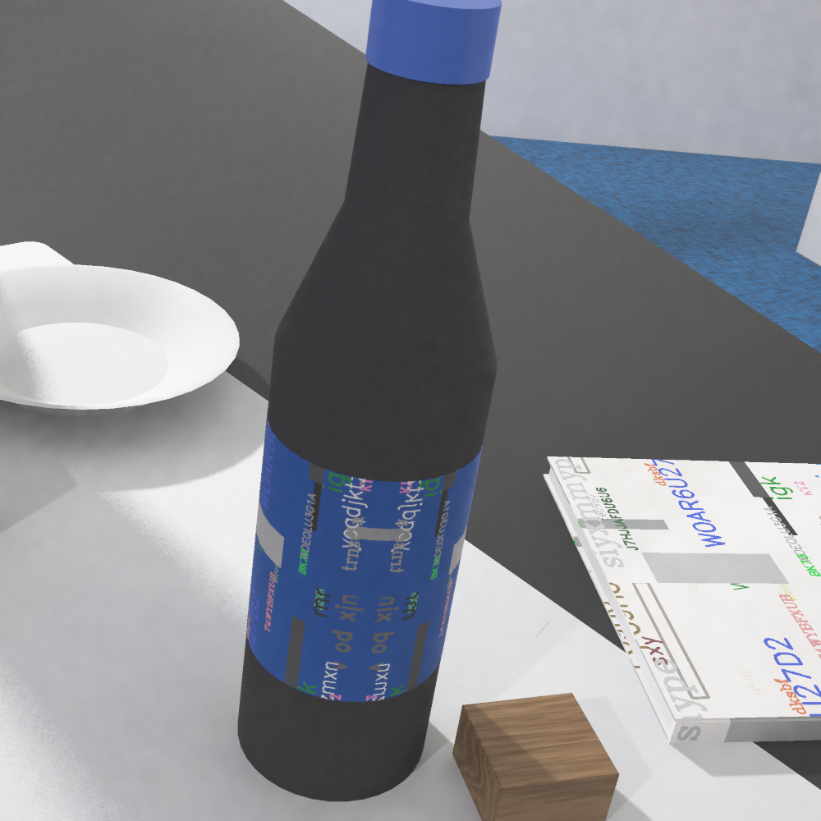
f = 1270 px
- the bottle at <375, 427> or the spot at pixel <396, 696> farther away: the spot at pixel <396, 696>
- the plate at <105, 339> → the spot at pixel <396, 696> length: 30.3 cm
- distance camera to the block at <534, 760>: 37.7 cm
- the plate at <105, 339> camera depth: 60.7 cm
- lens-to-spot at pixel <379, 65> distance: 29.3 cm
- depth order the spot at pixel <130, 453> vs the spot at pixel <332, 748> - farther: the spot at pixel <130, 453>
